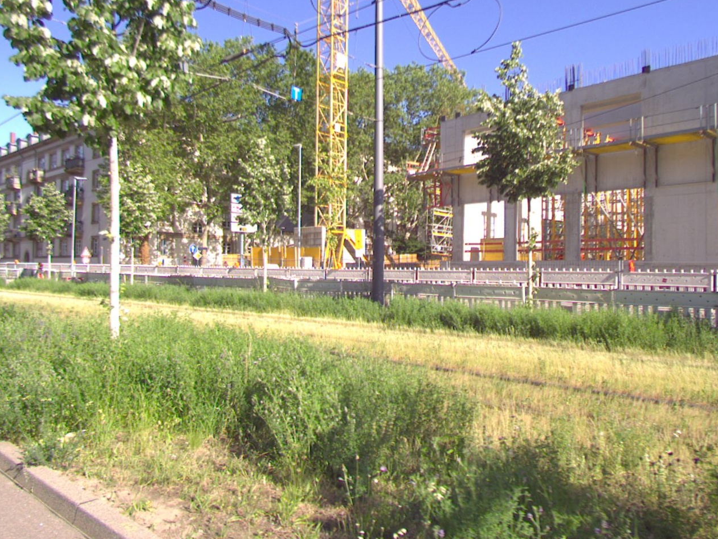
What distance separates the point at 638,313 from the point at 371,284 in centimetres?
786

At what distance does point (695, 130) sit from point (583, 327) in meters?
18.3

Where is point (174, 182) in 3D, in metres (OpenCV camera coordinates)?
(-15.99, -7.31, 49.56)

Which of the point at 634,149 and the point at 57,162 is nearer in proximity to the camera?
the point at 634,149

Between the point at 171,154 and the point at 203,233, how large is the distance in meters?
11.4

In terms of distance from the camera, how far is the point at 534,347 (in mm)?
10242

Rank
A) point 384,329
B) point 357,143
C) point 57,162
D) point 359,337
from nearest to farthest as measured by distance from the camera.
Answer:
point 359,337 < point 384,329 < point 357,143 < point 57,162

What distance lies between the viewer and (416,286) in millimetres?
16601

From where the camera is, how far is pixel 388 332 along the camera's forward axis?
13635mm

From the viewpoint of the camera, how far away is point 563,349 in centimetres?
1002

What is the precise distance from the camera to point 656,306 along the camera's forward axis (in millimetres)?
12214

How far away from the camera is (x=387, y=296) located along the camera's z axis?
17.4 metres

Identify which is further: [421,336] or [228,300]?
[228,300]

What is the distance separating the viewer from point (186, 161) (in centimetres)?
5463

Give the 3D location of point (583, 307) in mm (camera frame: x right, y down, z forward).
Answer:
(5272, 866, 13230)

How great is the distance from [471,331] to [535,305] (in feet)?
6.60

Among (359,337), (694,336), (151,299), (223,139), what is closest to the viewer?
(694,336)

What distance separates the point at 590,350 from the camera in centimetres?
1018

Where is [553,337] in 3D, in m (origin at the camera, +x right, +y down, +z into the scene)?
(3.87, 1.32, 11.23)

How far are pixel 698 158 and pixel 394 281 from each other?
1787 cm

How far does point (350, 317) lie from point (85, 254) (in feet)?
139

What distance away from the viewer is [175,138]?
194 ft

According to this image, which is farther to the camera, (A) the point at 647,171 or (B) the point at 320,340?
(A) the point at 647,171
